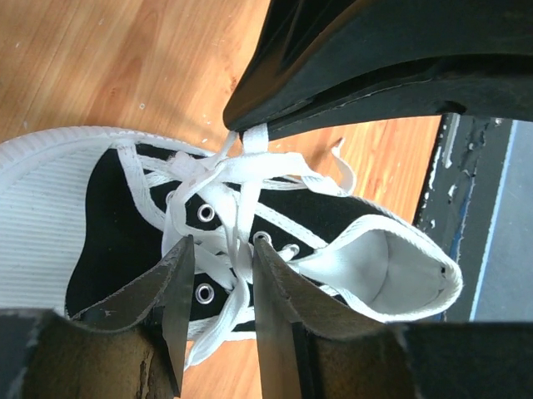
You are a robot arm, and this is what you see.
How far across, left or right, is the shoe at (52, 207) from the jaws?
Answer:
Probably 6.4cm to the left.
